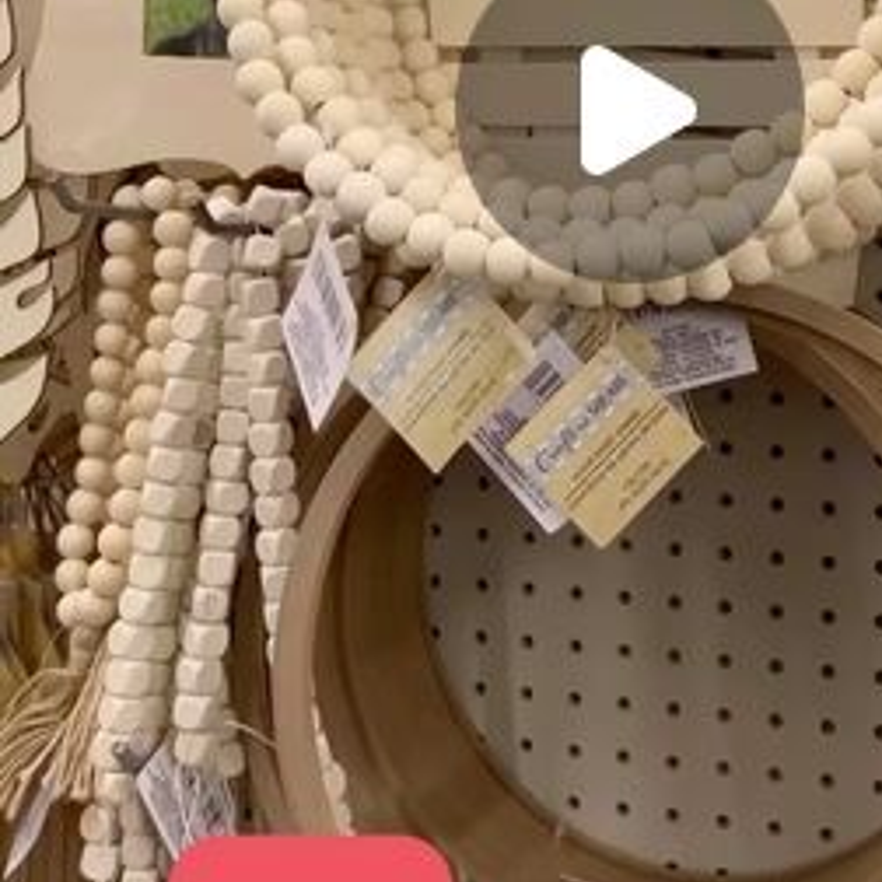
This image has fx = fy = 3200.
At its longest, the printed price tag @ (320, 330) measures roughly 6.3 cm.
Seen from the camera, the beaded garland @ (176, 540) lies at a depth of 105.4 cm.
